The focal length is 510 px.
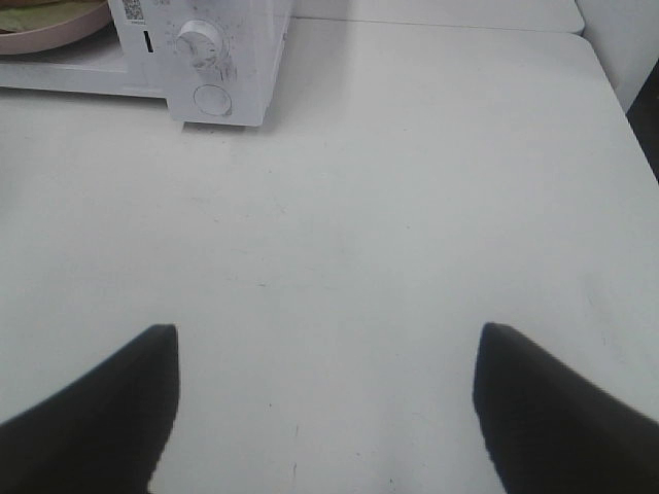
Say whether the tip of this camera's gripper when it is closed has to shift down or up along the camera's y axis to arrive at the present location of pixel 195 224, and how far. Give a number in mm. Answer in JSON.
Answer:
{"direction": "up", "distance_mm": 33}

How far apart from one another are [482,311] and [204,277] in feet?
0.740

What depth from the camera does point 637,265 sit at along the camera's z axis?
44.3cm

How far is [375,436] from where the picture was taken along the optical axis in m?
0.345

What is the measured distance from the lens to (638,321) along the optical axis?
0.407 metres

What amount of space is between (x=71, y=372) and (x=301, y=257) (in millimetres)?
190

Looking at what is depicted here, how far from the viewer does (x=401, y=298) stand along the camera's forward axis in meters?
0.413

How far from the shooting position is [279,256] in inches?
17.22

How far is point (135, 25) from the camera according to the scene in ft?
1.446

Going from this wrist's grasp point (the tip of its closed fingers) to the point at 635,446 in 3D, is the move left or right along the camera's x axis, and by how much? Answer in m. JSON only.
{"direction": "right", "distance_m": 0.042}

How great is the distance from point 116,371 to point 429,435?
299 millimetres

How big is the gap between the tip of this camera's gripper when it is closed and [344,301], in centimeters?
29.2

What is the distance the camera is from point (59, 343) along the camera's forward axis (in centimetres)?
38.4

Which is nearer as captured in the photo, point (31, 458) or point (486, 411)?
point (31, 458)

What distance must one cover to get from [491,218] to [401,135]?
13.4 centimetres

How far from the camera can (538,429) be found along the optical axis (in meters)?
0.092

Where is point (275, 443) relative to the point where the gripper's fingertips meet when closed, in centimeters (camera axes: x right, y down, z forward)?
(-3.6, 11.1, 22.1)

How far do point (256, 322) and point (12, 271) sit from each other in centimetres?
20.8

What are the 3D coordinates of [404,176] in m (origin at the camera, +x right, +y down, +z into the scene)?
(0.073, -0.049, 0.502)

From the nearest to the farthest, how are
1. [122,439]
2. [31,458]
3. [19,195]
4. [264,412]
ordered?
[31,458] → [122,439] → [264,412] → [19,195]

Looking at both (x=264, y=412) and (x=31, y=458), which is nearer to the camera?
(x=31, y=458)

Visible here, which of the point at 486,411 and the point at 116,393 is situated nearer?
the point at 116,393

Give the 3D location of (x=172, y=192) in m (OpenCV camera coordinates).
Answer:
(-0.147, -0.032, 0.483)

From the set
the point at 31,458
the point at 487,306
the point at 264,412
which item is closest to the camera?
the point at 31,458

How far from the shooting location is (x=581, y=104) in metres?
0.585

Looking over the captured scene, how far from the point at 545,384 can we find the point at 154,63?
46.1 centimetres

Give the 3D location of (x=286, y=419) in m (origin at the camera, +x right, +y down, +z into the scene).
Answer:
(-0.029, 0.131, 0.351)
